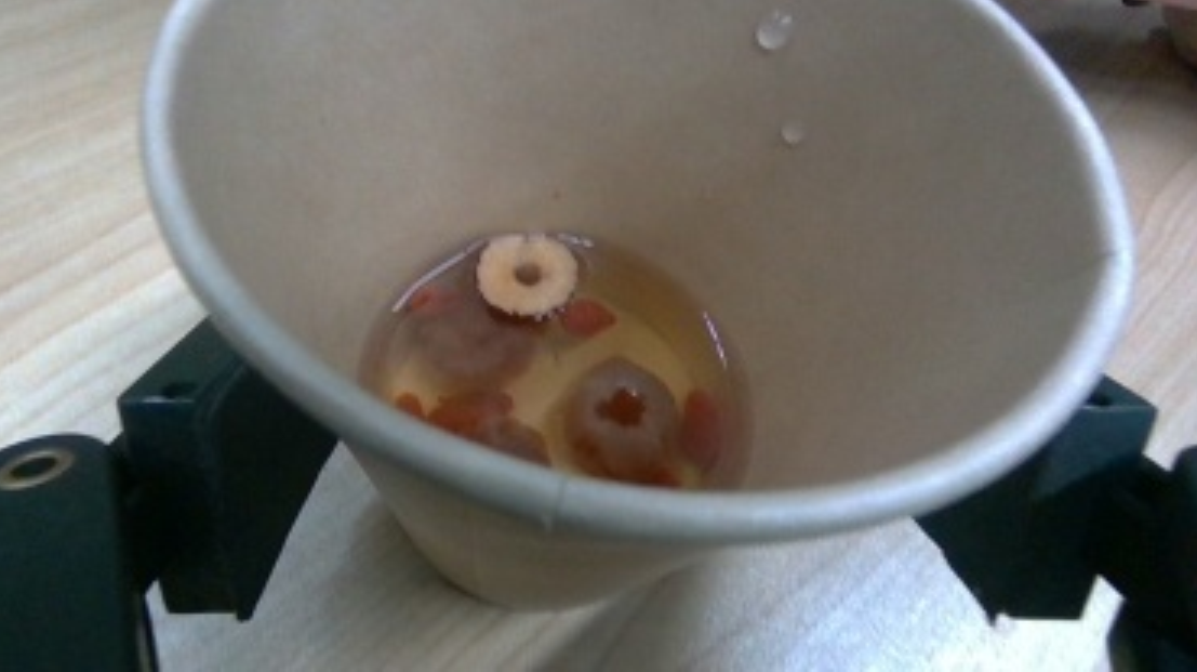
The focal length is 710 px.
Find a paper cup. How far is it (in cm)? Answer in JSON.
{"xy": [621, 89], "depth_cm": 9.4}
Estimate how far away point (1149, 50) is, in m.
0.200
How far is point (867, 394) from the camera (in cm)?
7.4
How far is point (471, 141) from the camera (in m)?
0.098
